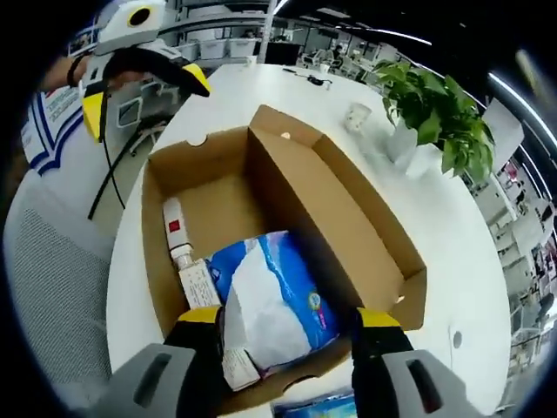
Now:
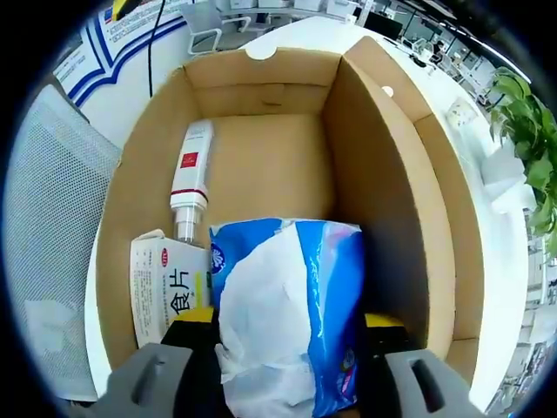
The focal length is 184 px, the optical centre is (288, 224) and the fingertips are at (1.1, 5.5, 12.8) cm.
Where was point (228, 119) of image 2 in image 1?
[185, 192]
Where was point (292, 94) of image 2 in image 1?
[223, 162]
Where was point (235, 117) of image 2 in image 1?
[190, 188]
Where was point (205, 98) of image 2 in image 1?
[167, 183]
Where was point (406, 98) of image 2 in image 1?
[300, 134]
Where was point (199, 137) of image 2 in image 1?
[174, 209]
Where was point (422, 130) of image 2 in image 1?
[320, 149]
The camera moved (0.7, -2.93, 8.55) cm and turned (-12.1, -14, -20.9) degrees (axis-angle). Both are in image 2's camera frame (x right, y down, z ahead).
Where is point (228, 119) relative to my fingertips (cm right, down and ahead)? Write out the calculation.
In image 1: (185, 192)
Lens distortion: too large to triangulate
Depth ≈ 17.7 cm
Right of the camera ≈ -6.8 cm
Down from the camera ≈ -12.0 cm
Offset = (right, down, depth) - fingertips = (-6.8, -12.0, 17.7) - (1.1, 5.5, 12.8) = (-7.9, -17.5, 4.9) cm
Is that point where the fingertips would close? no
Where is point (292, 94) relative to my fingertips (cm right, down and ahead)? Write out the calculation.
In image 1: (223, 162)
Lens distortion: too large to triangulate
Depth ≈ 15.7 cm
Right of the camera ≈ 0.5 cm
Down from the camera ≈ -13.6 cm
Offset = (right, down, depth) - fingertips = (0.5, -13.6, 15.7) - (1.1, 5.5, 12.8) = (-0.6, -19.1, 2.9) cm
Is that point where the fingertips would close? no
